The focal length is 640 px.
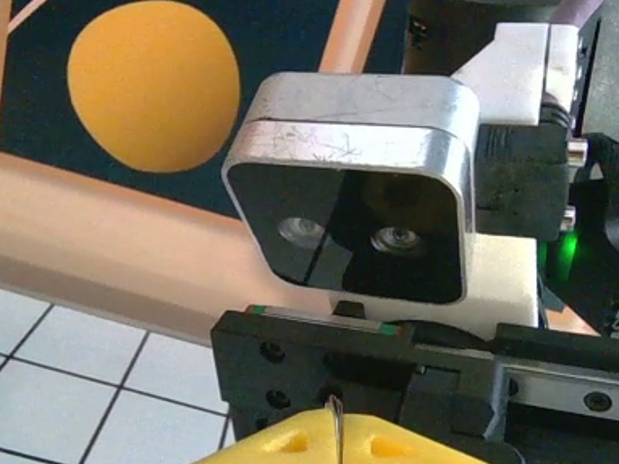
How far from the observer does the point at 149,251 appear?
0.72 metres

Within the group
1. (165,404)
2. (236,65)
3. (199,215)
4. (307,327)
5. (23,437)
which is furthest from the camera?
(199,215)

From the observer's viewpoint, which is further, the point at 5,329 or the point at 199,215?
the point at 199,215

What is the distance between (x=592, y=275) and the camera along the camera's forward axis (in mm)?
229

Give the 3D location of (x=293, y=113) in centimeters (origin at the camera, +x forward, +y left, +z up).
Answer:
(11.0, 0.3, 2.0)

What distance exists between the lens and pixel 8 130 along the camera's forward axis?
2.221 ft

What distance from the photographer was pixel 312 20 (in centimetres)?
62.2

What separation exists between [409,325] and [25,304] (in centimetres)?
58.0

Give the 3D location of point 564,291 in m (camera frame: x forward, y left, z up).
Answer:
(0.243, -0.098, -0.023)

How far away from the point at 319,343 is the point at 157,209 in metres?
0.58

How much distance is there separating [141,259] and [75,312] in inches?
3.95

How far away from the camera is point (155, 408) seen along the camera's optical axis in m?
0.57

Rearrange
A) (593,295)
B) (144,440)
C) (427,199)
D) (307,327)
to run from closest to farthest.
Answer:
(427,199), (307,327), (593,295), (144,440)

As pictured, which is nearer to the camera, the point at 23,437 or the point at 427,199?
the point at 427,199

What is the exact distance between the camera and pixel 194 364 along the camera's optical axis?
0.64 meters

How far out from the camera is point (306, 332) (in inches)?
5.99

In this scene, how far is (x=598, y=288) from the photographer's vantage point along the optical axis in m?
0.23

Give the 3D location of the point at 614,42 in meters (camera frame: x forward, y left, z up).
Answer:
(0.195, -0.096, 0.059)

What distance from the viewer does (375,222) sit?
0.366 feet

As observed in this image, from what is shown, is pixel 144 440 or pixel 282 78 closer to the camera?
pixel 282 78

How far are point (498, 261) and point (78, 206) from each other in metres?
0.64

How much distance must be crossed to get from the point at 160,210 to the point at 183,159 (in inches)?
2.59

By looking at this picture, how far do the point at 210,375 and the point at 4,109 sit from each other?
35.0cm
